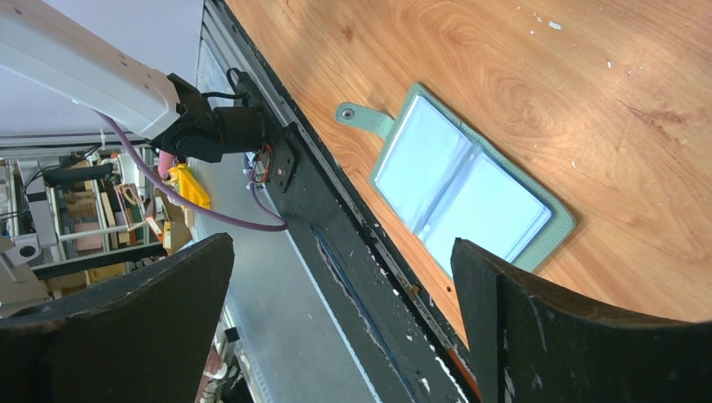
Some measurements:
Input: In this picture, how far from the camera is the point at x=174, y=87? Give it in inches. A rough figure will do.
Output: 16 inches
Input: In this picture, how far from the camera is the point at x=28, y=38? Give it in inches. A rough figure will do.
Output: 11 inches
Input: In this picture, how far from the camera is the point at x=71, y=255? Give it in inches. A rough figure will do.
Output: 156 inches
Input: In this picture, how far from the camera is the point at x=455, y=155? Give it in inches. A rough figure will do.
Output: 11 inches
